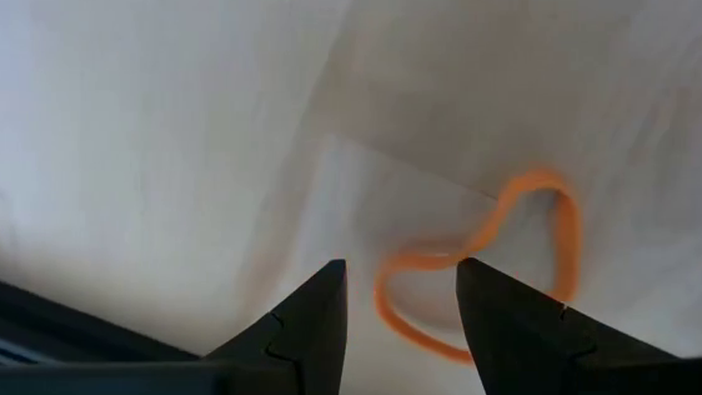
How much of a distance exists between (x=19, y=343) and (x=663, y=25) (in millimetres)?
218

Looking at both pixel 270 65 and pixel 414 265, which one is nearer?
pixel 270 65

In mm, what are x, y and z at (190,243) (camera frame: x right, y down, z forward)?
(-54, 15, 138)

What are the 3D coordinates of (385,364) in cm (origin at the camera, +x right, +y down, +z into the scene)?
(1.3, 6.2, 14.9)

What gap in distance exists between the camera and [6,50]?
0.110 meters

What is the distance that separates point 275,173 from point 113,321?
12.0cm

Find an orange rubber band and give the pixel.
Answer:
(497, 261)

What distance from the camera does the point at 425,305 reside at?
129mm

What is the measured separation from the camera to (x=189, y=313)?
0.523 feet

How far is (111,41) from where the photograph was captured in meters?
0.102

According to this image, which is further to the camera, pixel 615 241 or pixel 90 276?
pixel 90 276

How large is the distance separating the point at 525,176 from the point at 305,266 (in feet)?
0.236

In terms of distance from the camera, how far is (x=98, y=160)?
0.413ft

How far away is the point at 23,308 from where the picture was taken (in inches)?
6.35

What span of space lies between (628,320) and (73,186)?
0.581 feet

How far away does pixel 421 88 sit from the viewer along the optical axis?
0.090m

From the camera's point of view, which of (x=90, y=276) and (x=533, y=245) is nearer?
(x=533, y=245)

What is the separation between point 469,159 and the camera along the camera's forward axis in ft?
0.319
